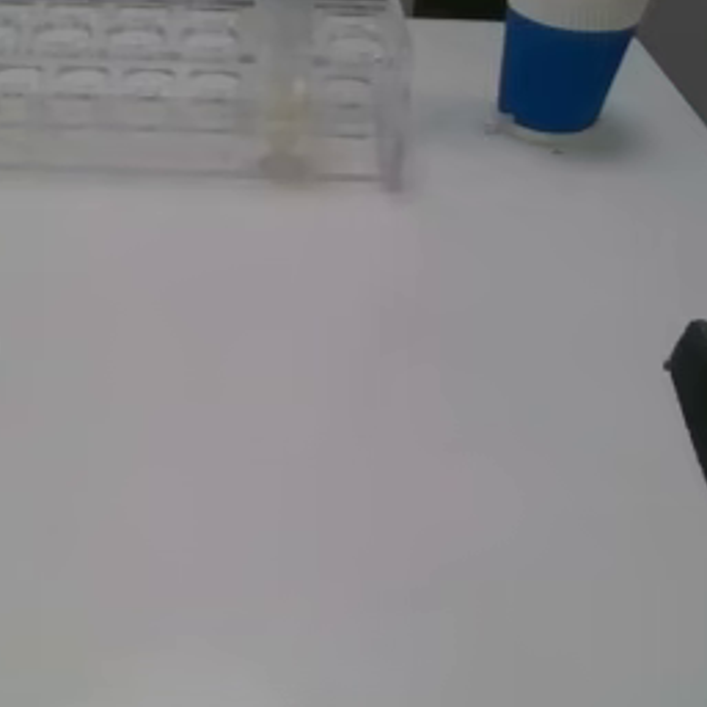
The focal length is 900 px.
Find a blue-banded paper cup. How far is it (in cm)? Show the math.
Pixel: (579, 4)
Edge pixels: (506, 36), (626, 47)
Apparent span = sqrt((626 - 506)^2 + (47 - 36)^2) = 121 px
Physical span: about 6.4 cm
Depth = focal length * physical span / apparent span = 900 * 6.4 / 121 = 47.6 cm
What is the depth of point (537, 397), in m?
0.357
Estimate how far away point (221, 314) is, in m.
0.390
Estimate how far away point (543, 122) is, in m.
0.508
